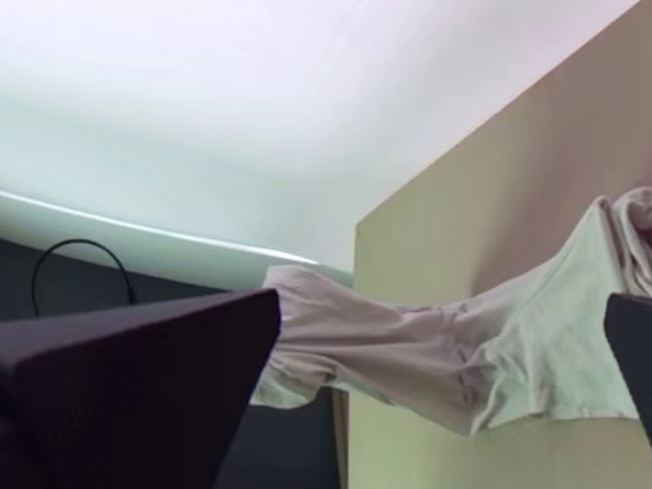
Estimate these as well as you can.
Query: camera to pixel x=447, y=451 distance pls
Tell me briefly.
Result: Roughly 62.6 cm from the viewpoint.
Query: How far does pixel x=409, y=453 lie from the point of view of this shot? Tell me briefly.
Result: I'd estimate 72.3 cm.
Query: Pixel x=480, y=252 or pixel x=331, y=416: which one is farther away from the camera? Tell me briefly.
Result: Pixel x=331, y=416 is further.
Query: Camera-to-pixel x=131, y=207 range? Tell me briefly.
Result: 121.3 cm.
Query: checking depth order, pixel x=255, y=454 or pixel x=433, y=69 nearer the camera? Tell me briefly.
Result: Pixel x=433, y=69 is in front.
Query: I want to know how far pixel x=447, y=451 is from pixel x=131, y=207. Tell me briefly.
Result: Somewhere around 92.0 cm.
